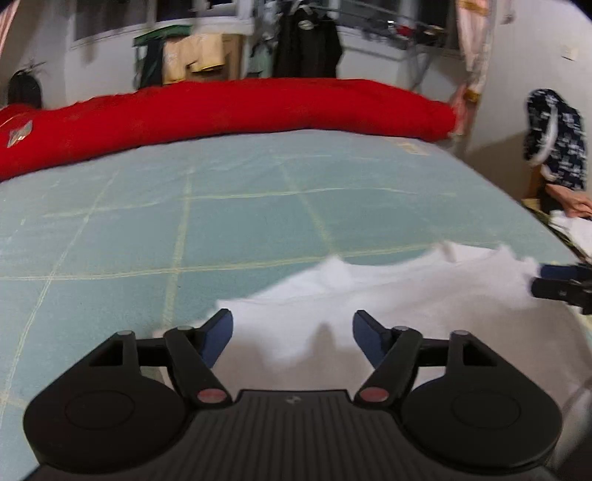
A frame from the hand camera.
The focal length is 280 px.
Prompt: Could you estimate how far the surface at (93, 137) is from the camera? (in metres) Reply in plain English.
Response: Along the camera's viewing axis, the surface at (93, 137) is 0.466 metres out.

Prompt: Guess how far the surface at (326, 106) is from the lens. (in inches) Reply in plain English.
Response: The z-distance from the camera to the surface at (326, 106) is 24.5 inches.

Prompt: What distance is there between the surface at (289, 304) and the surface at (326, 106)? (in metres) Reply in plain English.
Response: Taking depth into account, the surface at (289, 304) and the surface at (326, 106) are 0.585 metres apart.

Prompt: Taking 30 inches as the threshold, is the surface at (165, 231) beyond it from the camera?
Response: no

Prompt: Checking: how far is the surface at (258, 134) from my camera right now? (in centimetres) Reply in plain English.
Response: The surface at (258, 134) is at a depth of 59.3 centimetres.

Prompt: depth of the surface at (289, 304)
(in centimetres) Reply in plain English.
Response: Looking through the camera, the surface at (289, 304) is about 20.5 centimetres away.

